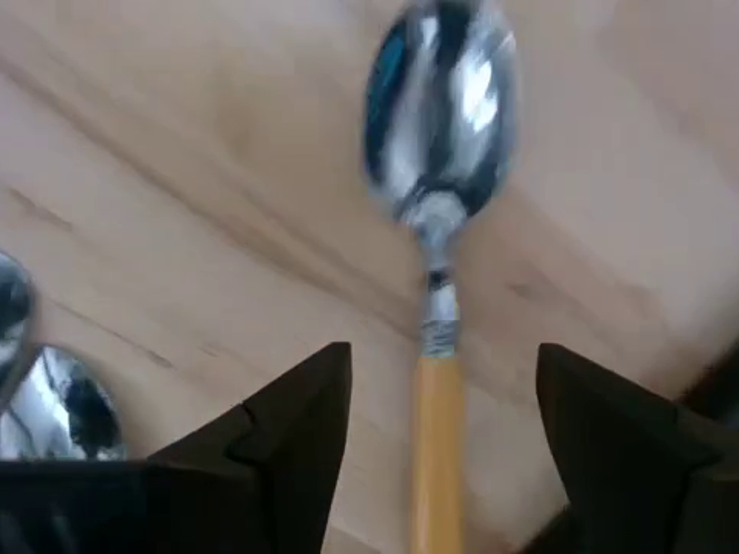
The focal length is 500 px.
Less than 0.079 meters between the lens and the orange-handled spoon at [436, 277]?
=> no
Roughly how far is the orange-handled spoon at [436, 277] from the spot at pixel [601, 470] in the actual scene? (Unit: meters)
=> Around 0.083 meters.
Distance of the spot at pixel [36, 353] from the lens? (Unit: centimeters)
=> I'd say 15.1 centimeters.
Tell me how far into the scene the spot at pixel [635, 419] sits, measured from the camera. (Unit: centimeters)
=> Its depth is about 6.9 centimeters.
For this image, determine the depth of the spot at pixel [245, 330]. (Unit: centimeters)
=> The depth is 15.9 centimeters.
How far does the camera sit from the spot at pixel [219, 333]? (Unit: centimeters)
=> 15.9 centimeters from the camera.
